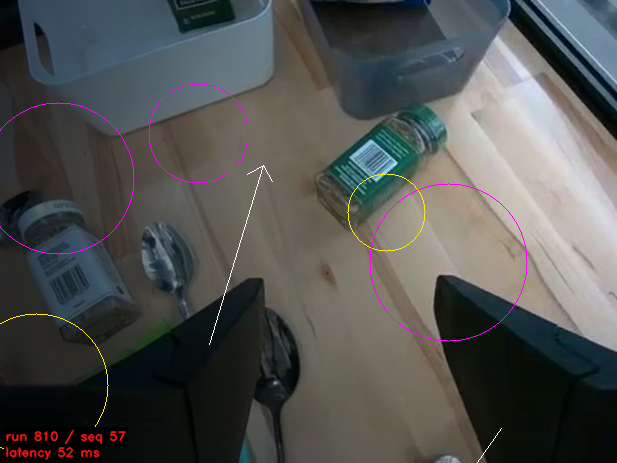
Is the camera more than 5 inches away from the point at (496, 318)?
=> No
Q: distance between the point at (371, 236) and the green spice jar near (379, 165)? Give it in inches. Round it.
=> 2 inches
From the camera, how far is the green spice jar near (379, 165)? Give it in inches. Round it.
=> 12 inches
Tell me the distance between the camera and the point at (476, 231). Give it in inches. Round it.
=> 13 inches
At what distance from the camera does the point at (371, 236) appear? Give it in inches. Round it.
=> 13 inches
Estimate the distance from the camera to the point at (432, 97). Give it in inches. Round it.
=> 14 inches
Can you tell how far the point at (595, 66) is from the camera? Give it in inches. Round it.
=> 14 inches
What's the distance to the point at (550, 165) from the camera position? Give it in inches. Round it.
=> 14 inches
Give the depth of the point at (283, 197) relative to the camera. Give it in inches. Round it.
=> 14 inches
